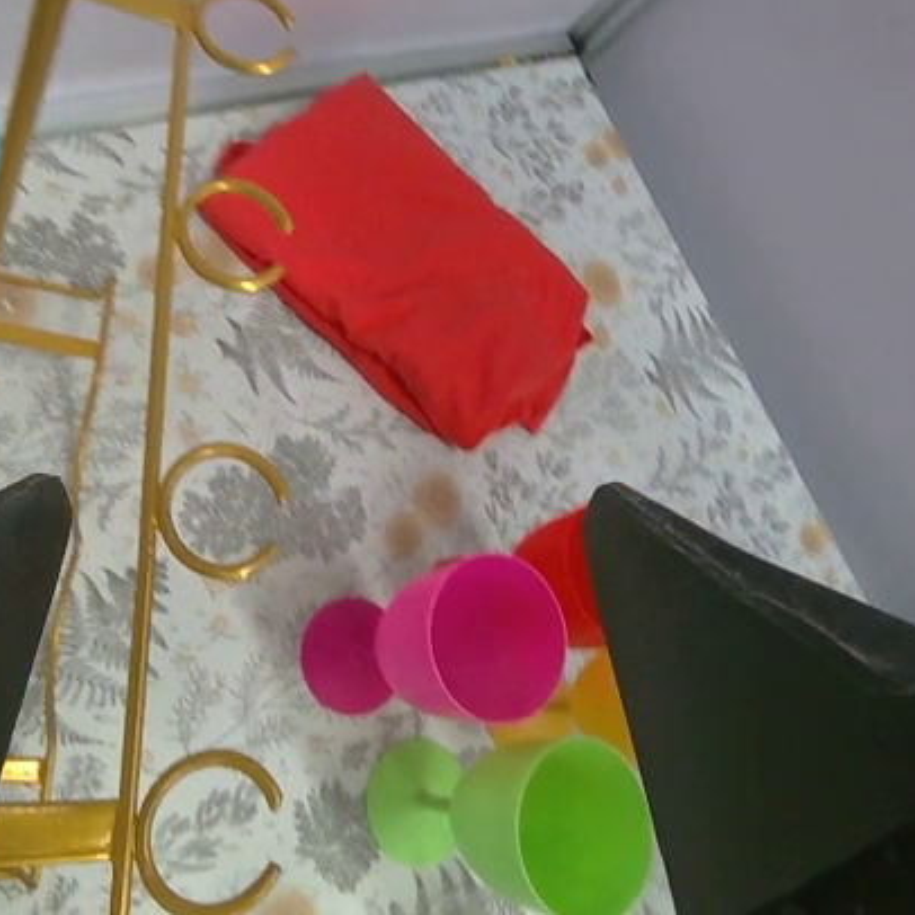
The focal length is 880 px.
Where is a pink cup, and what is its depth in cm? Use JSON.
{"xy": [469, 643], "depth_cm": 49.4}
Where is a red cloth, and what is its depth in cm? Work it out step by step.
Pixel: (429, 285)
Edges: (269, 133), (552, 405)
Apparent span = √((552 - 269)² + (405 - 133)²) = 393 px
Real span ≈ 30.3 cm
Distance = focal length · real span / apparent span = 880 · 30.3 / 393 = 67.8 cm
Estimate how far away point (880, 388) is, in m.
0.789
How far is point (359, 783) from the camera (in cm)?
54.9
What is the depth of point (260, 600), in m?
0.562
